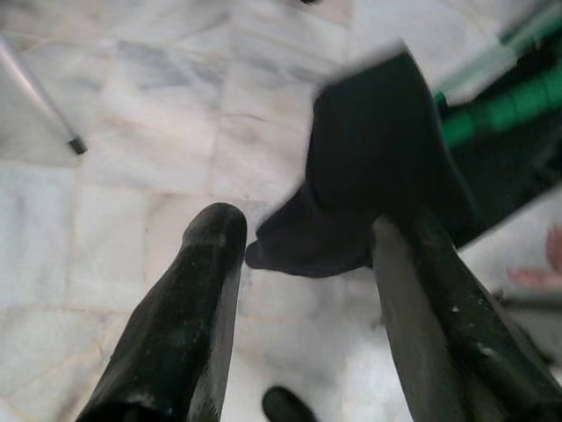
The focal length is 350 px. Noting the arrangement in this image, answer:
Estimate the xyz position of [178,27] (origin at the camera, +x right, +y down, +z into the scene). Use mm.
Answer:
(-250, -448, 842)

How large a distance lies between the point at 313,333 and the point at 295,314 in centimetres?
5.1

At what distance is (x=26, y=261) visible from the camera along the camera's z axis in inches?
26.12

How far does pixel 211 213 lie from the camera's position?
0.099 metres

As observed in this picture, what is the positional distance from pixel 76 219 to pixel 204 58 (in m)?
0.463

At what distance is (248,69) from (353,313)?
0.603 m

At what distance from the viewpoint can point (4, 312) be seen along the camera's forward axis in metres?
0.635

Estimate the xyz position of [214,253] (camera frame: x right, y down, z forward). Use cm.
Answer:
(-1.4, 0.9, 7.2)

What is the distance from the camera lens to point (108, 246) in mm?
688

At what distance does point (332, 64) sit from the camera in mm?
858

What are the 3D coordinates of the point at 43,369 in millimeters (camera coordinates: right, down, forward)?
(-425, 280, 619)

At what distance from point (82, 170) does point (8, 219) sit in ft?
0.537

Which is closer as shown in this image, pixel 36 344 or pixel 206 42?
pixel 36 344

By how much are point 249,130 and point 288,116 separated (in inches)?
3.85

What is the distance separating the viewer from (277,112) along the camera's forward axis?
32.13 inches

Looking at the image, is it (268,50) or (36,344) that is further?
(268,50)

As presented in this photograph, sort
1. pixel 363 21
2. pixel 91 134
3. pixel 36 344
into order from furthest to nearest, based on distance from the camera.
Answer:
pixel 363 21 > pixel 91 134 > pixel 36 344

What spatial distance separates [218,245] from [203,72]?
83.7 centimetres

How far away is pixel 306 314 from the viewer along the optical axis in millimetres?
692

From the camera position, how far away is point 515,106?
5.94 inches

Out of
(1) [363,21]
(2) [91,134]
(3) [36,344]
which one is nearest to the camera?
(3) [36,344]

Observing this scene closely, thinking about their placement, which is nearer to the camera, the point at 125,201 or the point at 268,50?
the point at 125,201

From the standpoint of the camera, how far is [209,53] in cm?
83.5
